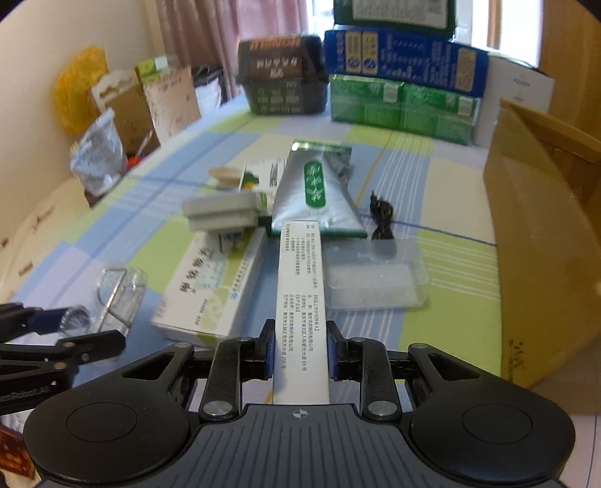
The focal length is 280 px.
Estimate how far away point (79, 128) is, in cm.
102.3
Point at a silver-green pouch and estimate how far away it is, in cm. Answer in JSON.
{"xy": [311, 192], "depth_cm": 25.4}
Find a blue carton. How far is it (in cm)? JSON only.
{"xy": [378, 53], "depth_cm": 35.6}
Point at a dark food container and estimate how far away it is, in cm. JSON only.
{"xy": [282, 75], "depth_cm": 44.3}
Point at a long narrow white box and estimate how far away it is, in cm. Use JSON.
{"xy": [301, 378], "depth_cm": 10.8}
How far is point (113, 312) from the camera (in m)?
0.171
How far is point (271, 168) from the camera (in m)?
0.325
